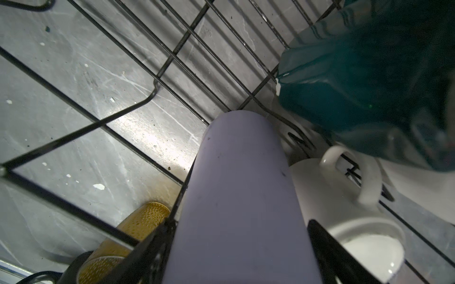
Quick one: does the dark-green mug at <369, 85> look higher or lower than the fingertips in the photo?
In the photo, the dark-green mug at <369, 85> appears higher than the fingertips.

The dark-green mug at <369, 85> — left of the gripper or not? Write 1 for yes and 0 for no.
0

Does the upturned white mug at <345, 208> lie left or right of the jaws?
Right, I think.

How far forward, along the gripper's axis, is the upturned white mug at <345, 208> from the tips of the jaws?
The upturned white mug at <345, 208> is 1.9 cm ahead.

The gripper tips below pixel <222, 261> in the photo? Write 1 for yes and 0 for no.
0.

